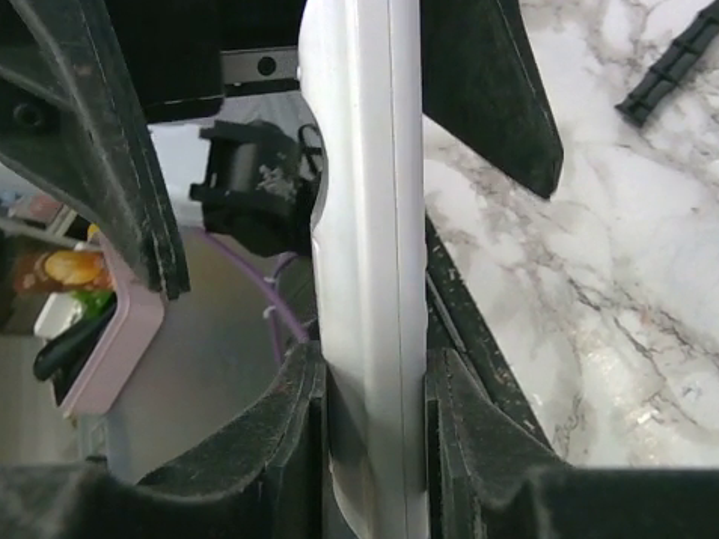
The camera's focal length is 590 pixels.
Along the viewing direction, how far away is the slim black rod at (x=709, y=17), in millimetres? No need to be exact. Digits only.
335
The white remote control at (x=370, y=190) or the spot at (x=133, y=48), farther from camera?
spot at (x=133, y=48)
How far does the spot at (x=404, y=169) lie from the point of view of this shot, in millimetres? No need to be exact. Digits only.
111
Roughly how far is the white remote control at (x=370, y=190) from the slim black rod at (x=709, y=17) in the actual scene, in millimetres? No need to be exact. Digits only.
333
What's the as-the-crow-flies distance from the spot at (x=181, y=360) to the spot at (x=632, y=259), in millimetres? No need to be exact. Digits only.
519
